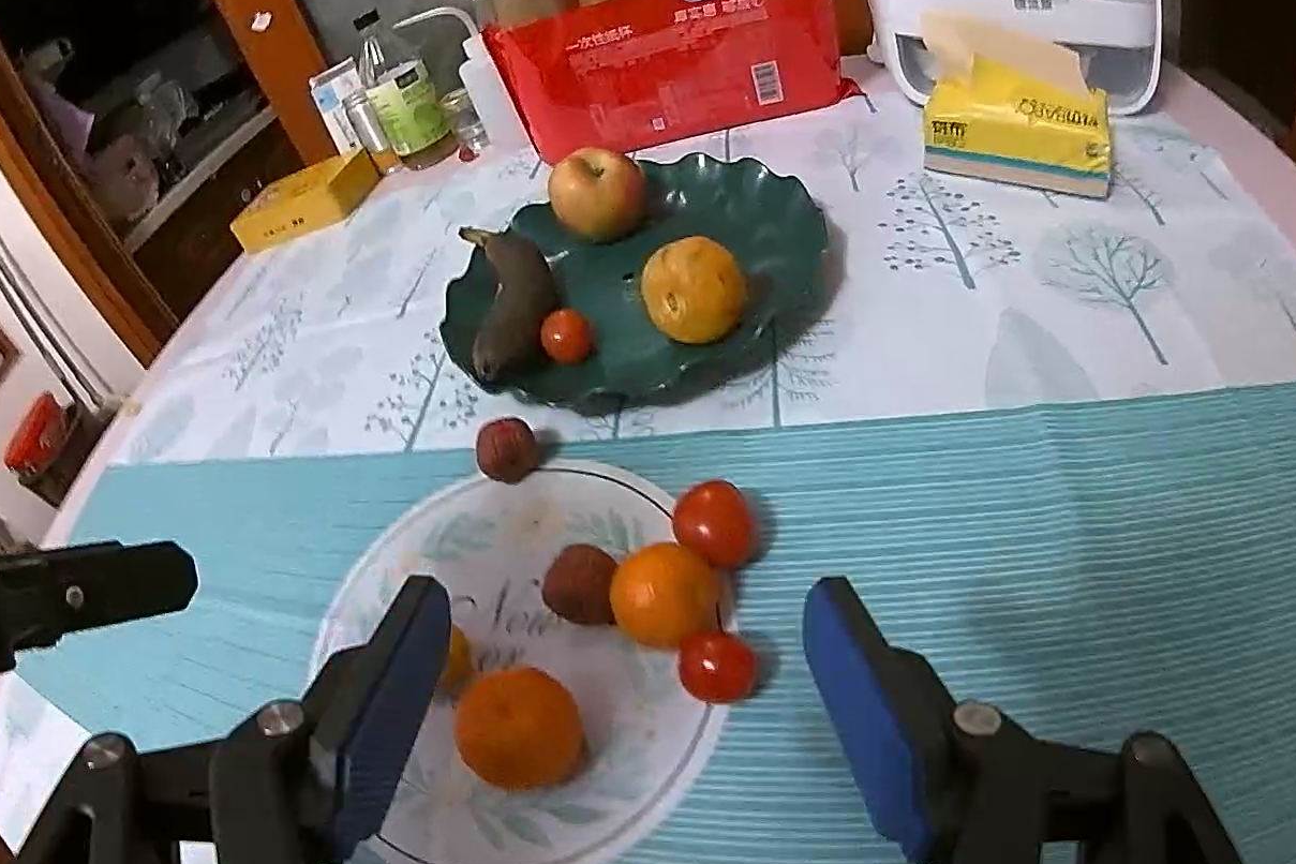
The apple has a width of 0.064 metres.
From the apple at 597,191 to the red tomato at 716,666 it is 0.308 metres.
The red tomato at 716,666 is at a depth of 0.210 metres.
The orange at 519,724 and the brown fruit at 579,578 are 0.063 metres apart.
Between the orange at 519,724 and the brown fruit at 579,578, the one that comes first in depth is the orange.
